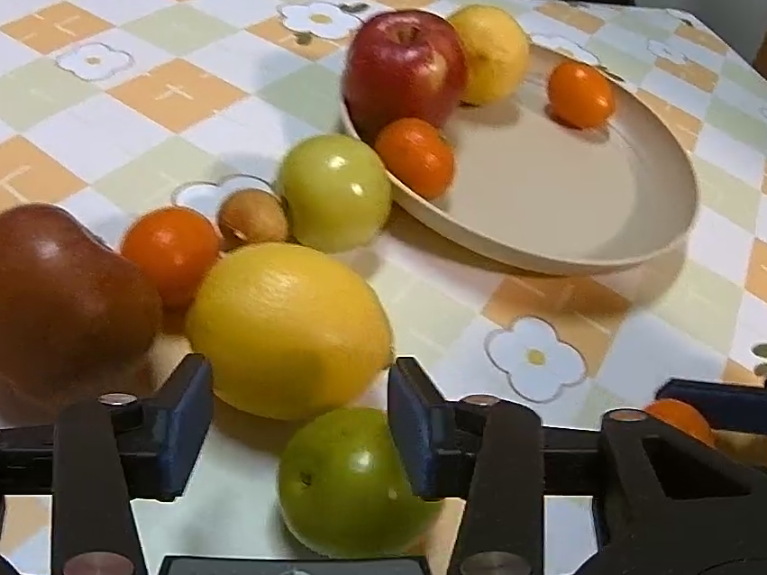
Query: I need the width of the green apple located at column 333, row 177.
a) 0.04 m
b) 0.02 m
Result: a) 0.04 m
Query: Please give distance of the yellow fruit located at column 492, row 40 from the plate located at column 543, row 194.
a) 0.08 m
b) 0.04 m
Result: a) 0.08 m
